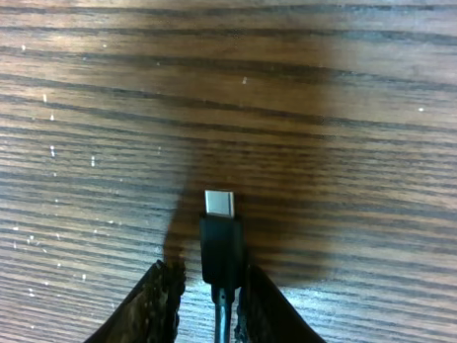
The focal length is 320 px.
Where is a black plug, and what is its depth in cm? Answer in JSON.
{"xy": [222, 244], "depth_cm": 8.7}
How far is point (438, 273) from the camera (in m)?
0.086
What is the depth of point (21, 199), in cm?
10.1
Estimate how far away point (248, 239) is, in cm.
9.2
